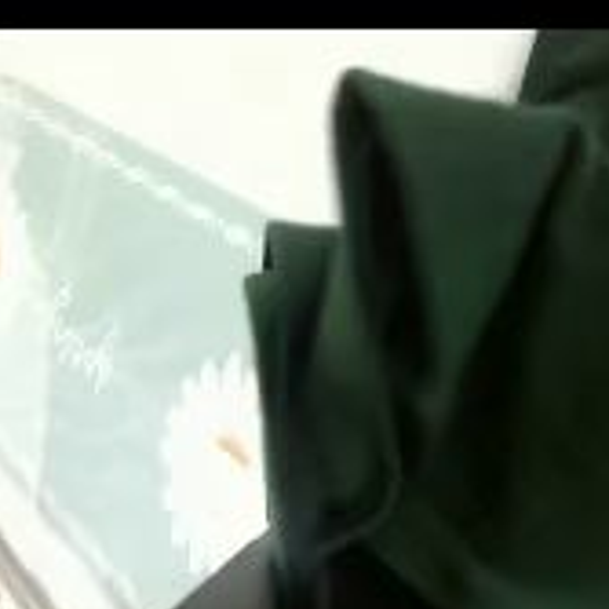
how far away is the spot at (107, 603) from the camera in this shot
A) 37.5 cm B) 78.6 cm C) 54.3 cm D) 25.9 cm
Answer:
C
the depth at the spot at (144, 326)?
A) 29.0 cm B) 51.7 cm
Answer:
B
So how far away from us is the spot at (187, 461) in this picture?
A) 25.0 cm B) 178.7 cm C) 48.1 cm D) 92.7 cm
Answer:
C
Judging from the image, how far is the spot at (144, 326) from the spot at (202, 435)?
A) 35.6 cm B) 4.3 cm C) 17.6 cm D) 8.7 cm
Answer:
D
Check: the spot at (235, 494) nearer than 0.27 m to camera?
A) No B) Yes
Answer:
A
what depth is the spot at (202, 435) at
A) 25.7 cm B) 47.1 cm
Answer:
B
